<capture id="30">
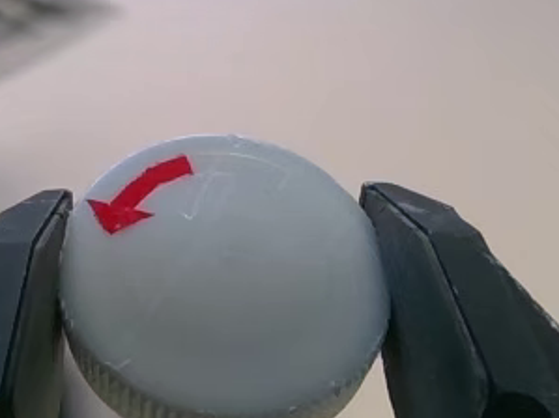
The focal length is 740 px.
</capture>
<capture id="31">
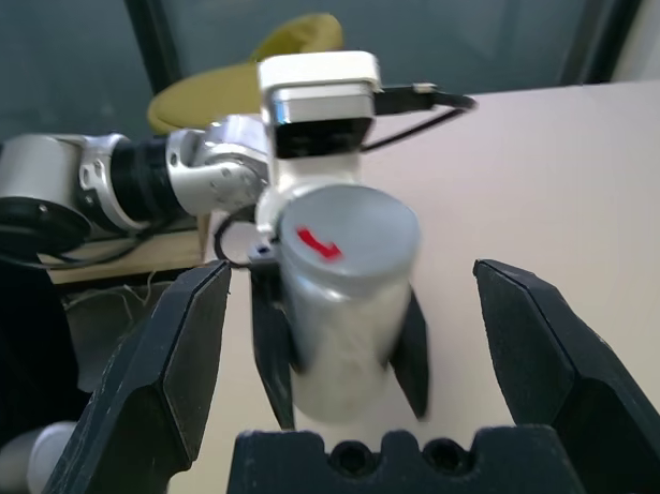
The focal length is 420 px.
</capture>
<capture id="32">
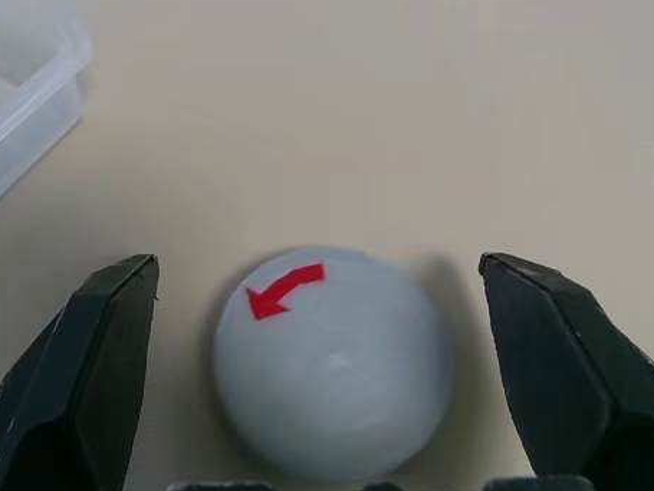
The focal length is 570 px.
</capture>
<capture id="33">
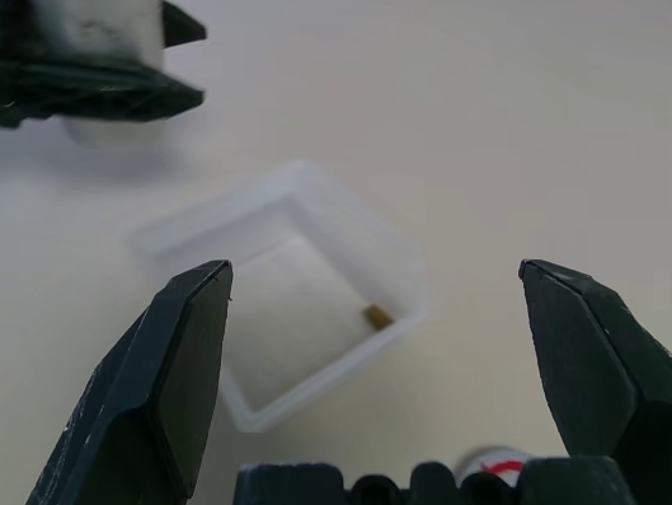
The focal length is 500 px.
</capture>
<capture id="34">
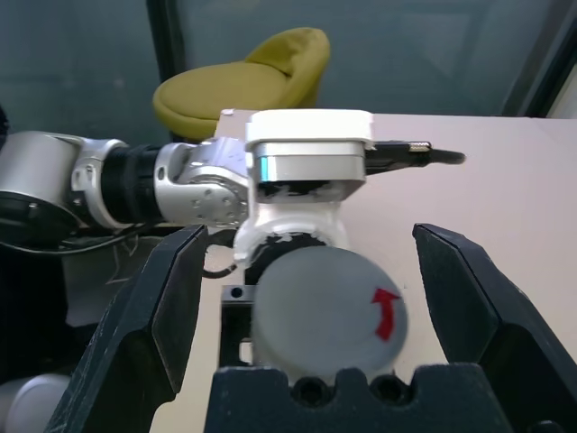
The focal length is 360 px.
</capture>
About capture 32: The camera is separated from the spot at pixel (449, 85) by 16.6 centimeters.
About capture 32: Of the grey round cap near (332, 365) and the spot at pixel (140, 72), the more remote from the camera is the spot at pixel (140, 72).
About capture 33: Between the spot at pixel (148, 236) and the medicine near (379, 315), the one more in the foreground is the medicine near (379, 315).
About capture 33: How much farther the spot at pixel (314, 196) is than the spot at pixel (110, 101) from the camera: 7.4 centimeters.
